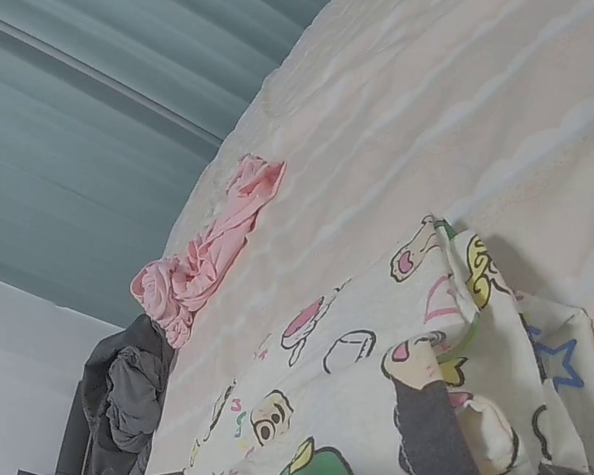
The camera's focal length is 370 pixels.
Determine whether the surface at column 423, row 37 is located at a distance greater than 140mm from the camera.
yes
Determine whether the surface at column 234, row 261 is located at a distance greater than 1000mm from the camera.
no
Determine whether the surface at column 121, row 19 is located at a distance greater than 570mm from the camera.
yes
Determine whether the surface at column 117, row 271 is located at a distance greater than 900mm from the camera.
yes
